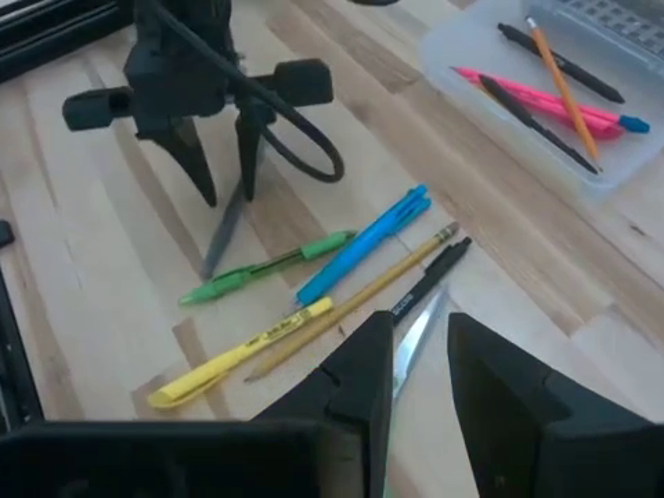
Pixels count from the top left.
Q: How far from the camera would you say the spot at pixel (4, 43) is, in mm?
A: 535 millimeters
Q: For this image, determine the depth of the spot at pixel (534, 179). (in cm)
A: 35.3 centimeters
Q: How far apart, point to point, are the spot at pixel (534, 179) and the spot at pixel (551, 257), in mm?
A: 73 millimeters
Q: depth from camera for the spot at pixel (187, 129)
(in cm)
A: 35.5 centimeters
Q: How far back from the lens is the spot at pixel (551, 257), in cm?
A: 31.8 centimeters
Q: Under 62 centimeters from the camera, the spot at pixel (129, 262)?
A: yes
